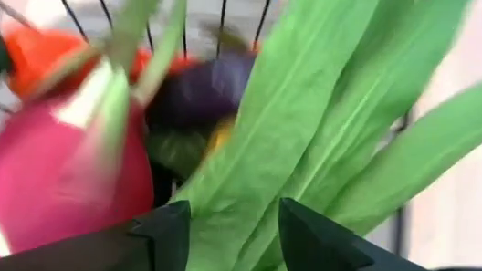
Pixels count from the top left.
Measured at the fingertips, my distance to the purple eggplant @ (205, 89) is 4 in.
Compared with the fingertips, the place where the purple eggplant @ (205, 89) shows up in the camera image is higher.
